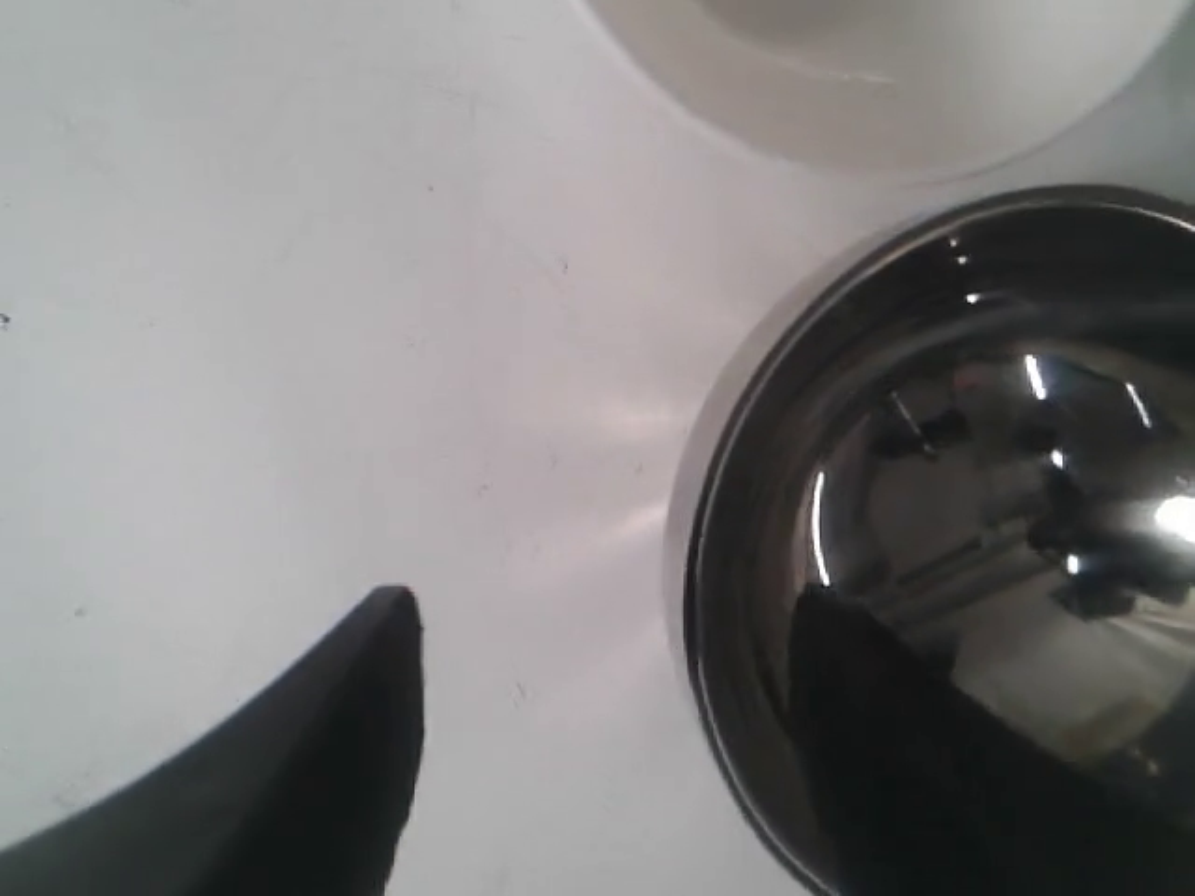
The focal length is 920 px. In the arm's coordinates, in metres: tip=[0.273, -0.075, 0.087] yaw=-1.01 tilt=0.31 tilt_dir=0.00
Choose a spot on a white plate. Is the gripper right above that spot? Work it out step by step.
White plate: pixel (923, 88)
Going straight down, the gripper lands at: (542, 524)
Error right in the image: about 0.071 m
Error up in the image: about 0.087 m
Image right, in the arm's axes = (cos(yaw), sin(yaw)) = (cos(-1.01), sin(-1.01)) = (0.532, -0.847)
Image up, in the arm's axes = (-sin(yaw), cos(yaw)) = (0.847, 0.532)
Move = error right * image right + error up * image up = 0.071 * (0.532, -0.847) + 0.087 * (0.847, 0.532) = (0.111, -0.014) m
Target = tip + move = (0.273, -0.075) + (0.111, -0.014) = (0.384, -0.089) m
Distance to move = sqrt(0.111^2 + (-0.014)^2) = 0.112 m
Lined up (within 0.02 m)? 0.112 >= 0.02, so no
